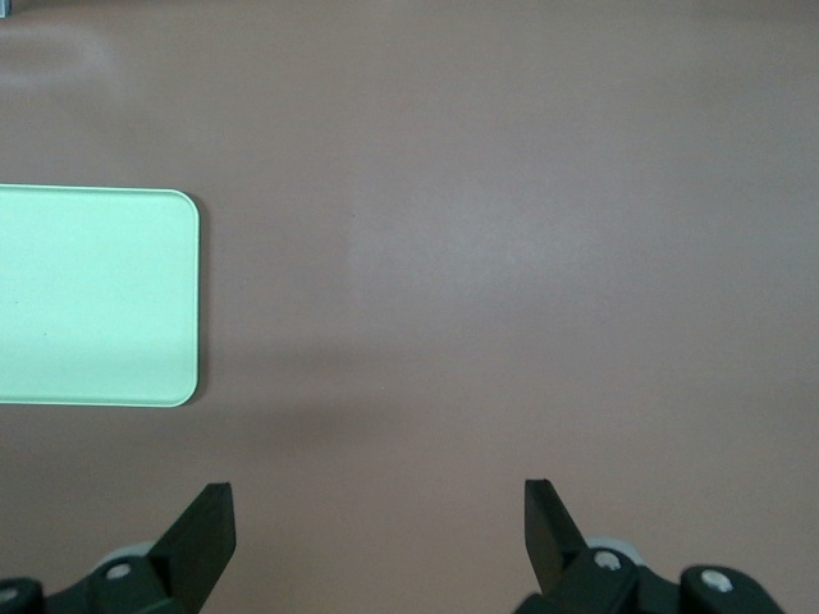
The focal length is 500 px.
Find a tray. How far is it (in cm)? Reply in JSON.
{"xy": [100, 261], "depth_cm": 60.3}
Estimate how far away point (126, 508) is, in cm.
62.2
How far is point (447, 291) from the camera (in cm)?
61.4
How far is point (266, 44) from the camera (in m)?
0.596
